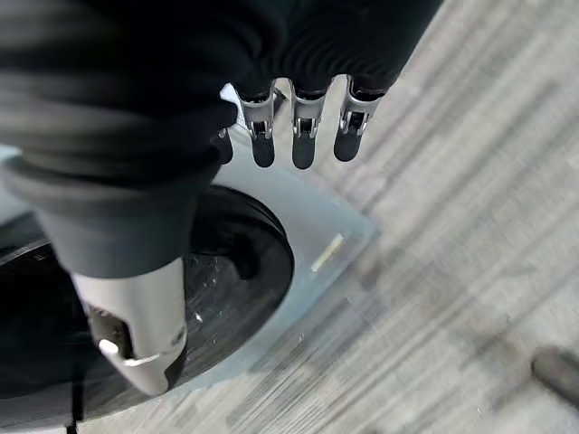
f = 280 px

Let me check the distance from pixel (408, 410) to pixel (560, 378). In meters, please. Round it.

0.24

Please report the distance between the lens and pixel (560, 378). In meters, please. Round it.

0.43

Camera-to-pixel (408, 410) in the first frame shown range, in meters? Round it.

0.54

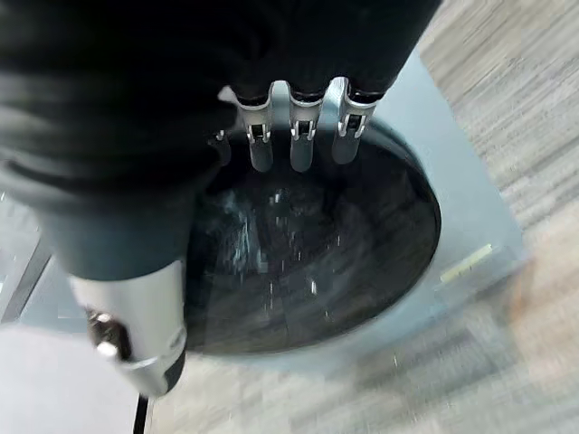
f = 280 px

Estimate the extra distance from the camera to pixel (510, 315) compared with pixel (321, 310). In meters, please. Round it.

0.09

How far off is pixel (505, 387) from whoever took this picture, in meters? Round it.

0.45

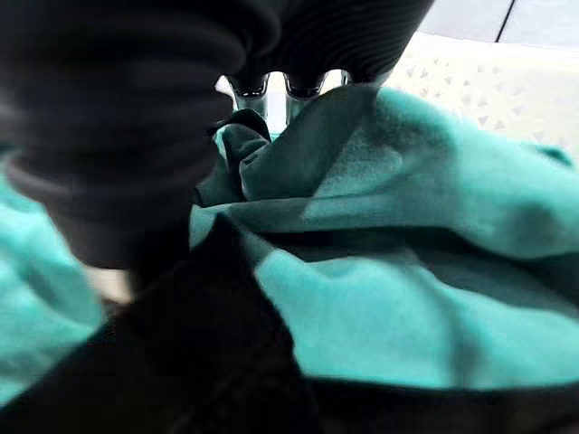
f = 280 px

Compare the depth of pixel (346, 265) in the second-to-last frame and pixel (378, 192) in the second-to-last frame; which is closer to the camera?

pixel (378, 192) in the second-to-last frame

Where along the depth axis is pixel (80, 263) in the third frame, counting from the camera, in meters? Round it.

0.08

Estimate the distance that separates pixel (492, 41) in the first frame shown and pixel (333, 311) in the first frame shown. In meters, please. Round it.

0.66

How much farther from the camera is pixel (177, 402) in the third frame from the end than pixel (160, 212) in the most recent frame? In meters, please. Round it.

0.87

